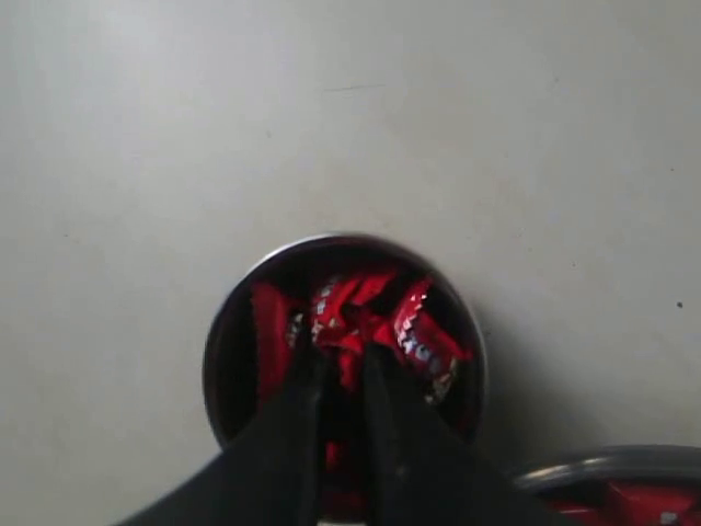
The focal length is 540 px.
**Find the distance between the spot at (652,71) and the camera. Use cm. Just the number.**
20.1

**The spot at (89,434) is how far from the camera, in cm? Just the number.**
21.5

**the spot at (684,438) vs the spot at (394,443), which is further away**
spot at (684,438)

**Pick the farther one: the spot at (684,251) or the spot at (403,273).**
spot at (684,251)

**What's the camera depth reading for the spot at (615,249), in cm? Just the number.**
19.6

